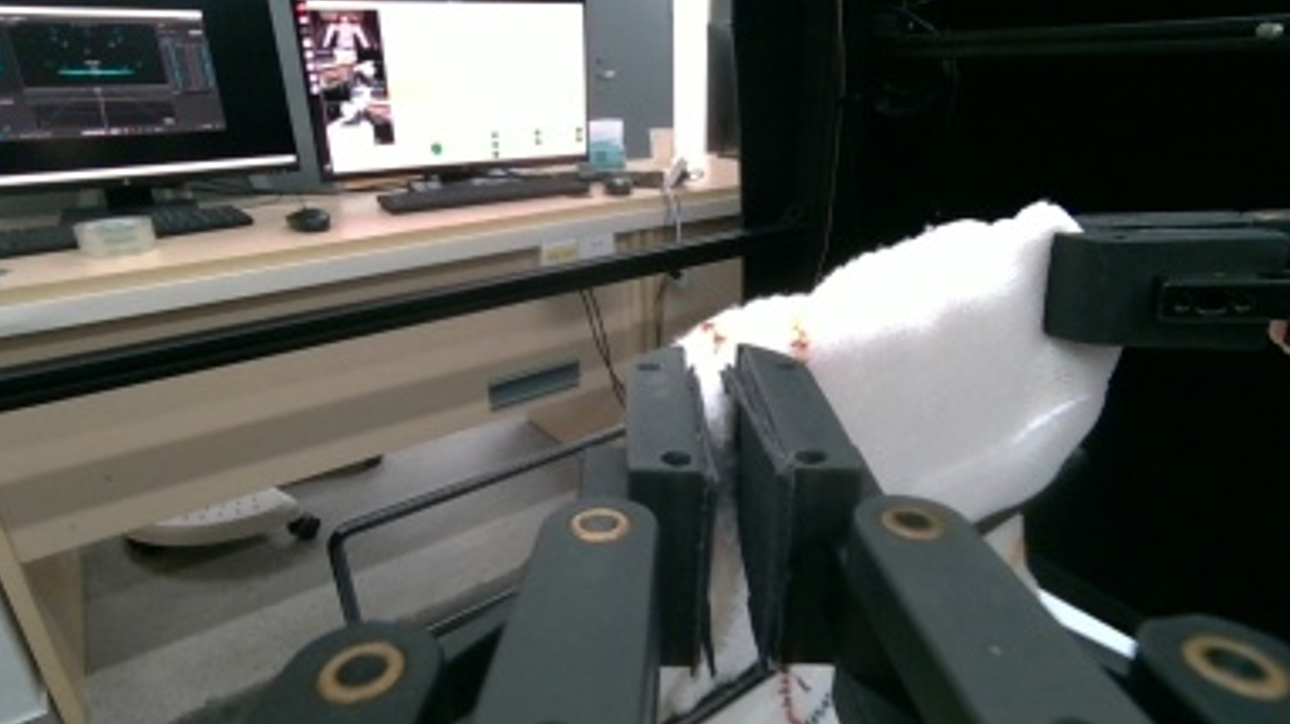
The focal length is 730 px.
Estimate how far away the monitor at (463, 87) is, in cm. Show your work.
True size ≈ 60.2 cm
Opposite edges: (304, 87), (587, 87)
Size in the image = 587 - 304 = 283 px
Distance from the camera = focal length · true size / size in the image = 730 · 60.2 / 283 = 155.3 cm
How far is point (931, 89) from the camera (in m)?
1.28
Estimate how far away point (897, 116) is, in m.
1.33
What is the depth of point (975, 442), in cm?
16.9
